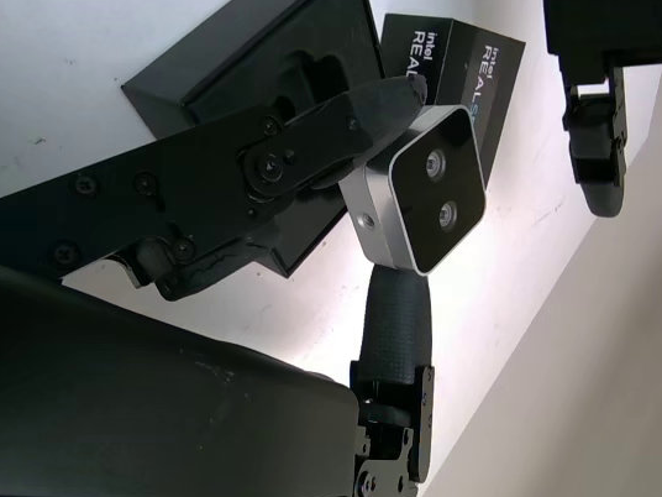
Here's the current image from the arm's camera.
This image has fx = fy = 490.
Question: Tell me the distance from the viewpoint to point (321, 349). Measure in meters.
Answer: 0.314

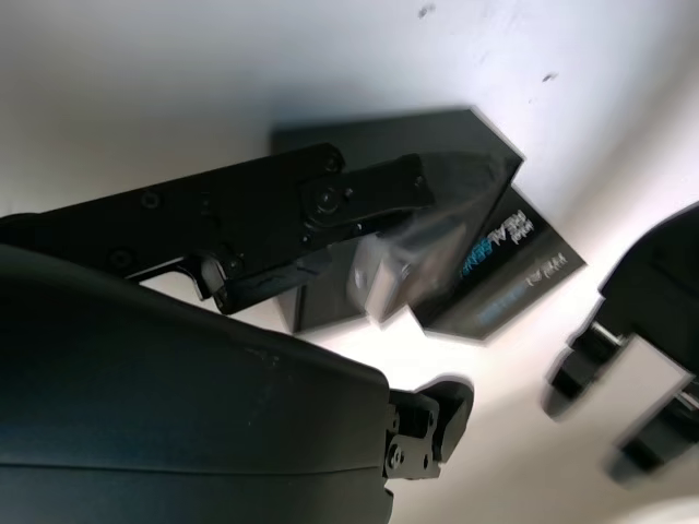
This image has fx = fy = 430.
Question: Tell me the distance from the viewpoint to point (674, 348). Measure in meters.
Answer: 0.217

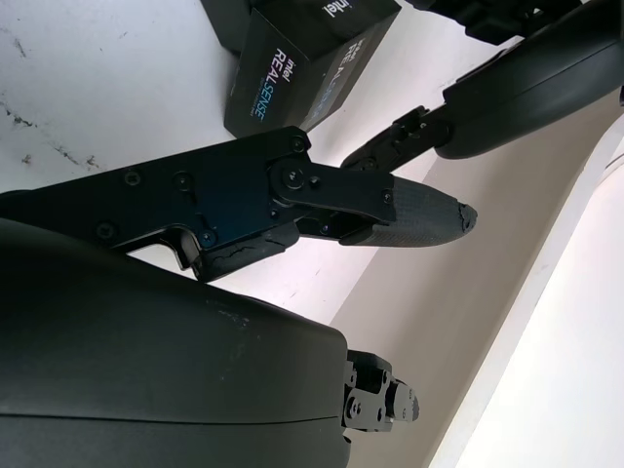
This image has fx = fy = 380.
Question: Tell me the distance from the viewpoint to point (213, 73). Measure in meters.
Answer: 0.237

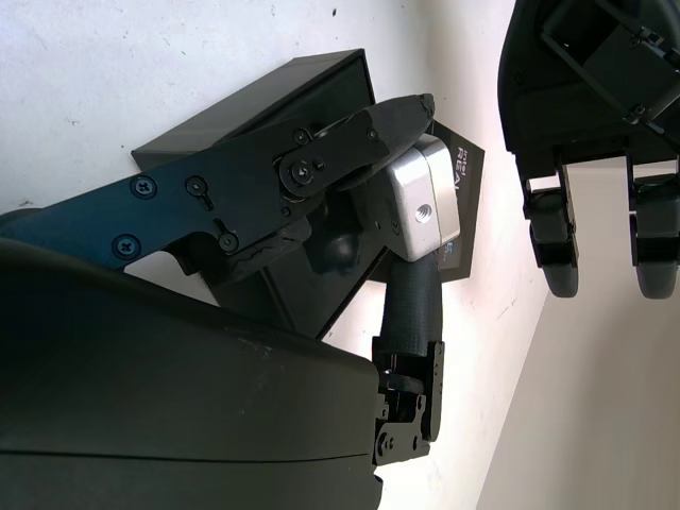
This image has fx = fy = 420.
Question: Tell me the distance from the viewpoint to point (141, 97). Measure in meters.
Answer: 0.133

